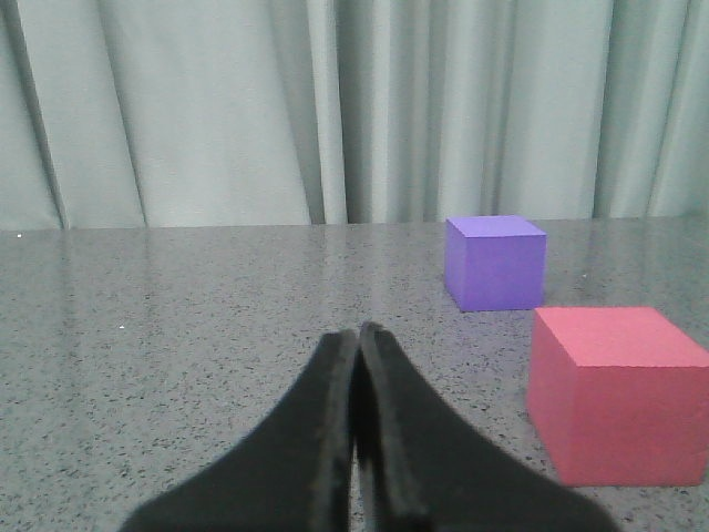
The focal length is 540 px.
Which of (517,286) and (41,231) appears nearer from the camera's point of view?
(517,286)

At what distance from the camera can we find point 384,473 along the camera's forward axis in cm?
7.1

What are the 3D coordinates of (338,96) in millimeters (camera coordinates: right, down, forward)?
(-20, -166, 625)

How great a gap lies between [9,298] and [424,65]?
48.5cm

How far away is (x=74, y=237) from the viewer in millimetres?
621

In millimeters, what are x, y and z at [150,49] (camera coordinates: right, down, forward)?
(-227, -212, 606)

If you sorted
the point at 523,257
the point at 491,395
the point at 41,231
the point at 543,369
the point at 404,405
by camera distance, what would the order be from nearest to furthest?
the point at 404,405 → the point at 543,369 → the point at 491,395 → the point at 523,257 → the point at 41,231

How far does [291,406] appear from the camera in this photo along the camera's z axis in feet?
0.276

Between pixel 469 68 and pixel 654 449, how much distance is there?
0.483 m

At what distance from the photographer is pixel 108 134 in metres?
0.622

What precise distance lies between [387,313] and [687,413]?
21.9 centimetres

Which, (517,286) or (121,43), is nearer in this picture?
(517,286)

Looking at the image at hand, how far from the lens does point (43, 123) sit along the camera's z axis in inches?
24.27

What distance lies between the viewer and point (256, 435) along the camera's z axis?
0.246 feet

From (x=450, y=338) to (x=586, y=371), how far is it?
0.152 metres

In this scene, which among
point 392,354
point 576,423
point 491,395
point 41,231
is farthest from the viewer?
point 41,231

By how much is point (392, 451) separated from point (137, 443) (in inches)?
9.36

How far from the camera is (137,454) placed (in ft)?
0.856

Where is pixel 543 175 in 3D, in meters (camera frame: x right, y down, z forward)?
(0.232, -0.081, 0.674)

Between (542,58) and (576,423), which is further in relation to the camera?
(542,58)

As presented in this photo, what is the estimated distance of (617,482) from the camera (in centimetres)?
23.6

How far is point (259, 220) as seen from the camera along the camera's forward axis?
668 mm

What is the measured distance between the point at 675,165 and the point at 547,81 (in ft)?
0.623
